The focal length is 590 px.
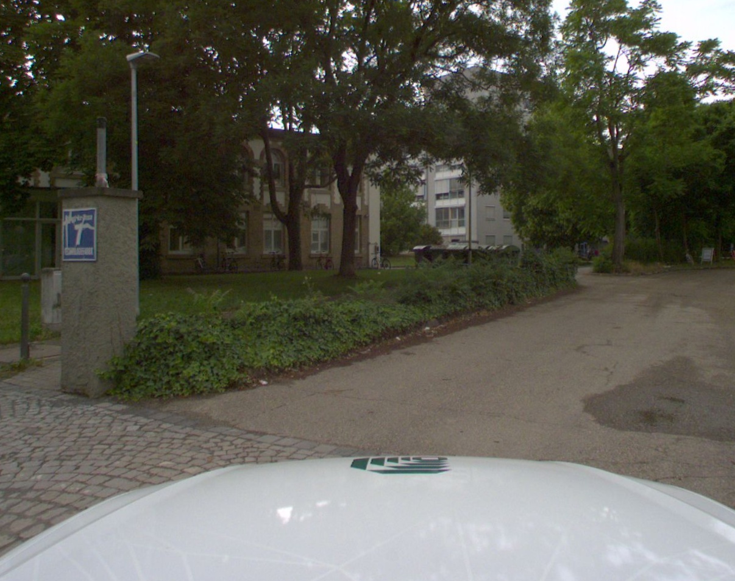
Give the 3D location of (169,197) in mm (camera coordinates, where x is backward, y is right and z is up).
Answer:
(-16133, -5362, 2533)

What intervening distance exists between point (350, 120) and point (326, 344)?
6032mm

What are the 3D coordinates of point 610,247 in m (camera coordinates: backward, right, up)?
(-31.15, 13.09, 2.30)

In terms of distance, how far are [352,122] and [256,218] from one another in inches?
822

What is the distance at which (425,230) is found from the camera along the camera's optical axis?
60.3 metres

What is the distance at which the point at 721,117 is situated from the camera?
1424 inches

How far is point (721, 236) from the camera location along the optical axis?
4655cm

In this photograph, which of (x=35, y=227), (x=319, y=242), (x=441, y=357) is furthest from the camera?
(x=319, y=242)

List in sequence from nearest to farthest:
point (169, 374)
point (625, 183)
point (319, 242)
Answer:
1. point (169, 374)
2. point (625, 183)
3. point (319, 242)

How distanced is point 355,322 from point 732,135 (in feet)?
117

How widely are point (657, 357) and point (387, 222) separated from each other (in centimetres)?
4506

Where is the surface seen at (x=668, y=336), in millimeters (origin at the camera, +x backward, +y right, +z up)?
(-9417, 4844, -725)

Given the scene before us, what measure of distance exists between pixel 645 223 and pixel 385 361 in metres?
39.3

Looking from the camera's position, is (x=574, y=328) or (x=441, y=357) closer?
(x=441, y=357)

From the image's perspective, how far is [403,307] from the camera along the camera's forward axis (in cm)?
1038

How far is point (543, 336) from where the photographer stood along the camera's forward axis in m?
9.33

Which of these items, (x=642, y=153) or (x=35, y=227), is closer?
(x=35, y=227)

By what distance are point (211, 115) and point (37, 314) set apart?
502 centimetres

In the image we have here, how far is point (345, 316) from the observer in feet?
25.9

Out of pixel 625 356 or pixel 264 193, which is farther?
pixel 264 193

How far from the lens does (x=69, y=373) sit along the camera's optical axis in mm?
5963

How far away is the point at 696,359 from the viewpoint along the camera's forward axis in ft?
24.4

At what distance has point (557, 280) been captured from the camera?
18996mm
